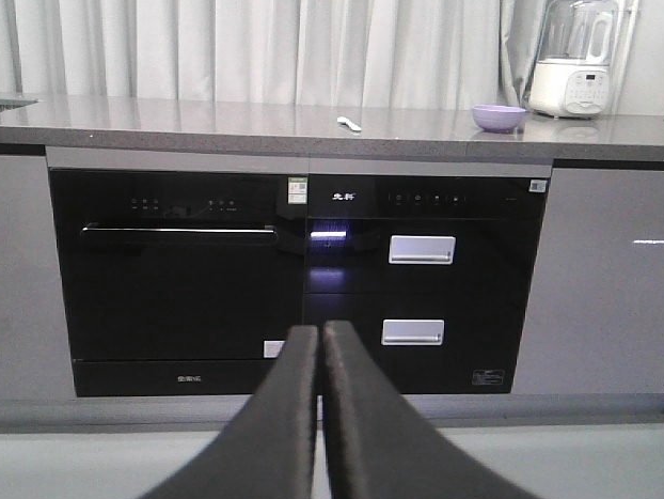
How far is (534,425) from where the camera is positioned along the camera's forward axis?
158.2 cm

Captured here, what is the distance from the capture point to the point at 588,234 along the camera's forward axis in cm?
135.9

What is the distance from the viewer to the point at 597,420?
5.267 feet

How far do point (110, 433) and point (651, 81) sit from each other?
6.723 feet

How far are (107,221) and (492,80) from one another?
1.318 meters

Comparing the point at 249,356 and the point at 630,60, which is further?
the point at 630,60

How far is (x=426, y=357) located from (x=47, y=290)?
0.976 metres

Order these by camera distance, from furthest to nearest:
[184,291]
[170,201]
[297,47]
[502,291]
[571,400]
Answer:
[297,47], [571,400], [502,291], [184,291], [170,201]

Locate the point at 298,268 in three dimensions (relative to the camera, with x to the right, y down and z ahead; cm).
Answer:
(-8.4, 4.8, 132.7)

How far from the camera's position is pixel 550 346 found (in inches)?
58.43

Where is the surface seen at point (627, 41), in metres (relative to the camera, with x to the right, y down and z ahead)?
(0.983, -0.696, 1.789)

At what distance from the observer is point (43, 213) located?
1.204 meters

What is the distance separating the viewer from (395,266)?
1353 mm

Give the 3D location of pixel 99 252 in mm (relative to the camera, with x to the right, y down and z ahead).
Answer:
(-548, 8, 1250)

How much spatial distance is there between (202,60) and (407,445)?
1.813 meters

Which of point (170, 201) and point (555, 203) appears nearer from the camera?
point (170, 201)

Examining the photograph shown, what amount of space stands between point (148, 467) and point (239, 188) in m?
0.729

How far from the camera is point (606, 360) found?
151.5 cm

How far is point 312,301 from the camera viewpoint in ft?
4.487

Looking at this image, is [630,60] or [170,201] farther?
[630,60]

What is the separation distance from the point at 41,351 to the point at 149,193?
19.83 inches

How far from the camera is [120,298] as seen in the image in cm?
130.1

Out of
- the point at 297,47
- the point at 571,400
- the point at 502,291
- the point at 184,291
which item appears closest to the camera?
the point at 184,291
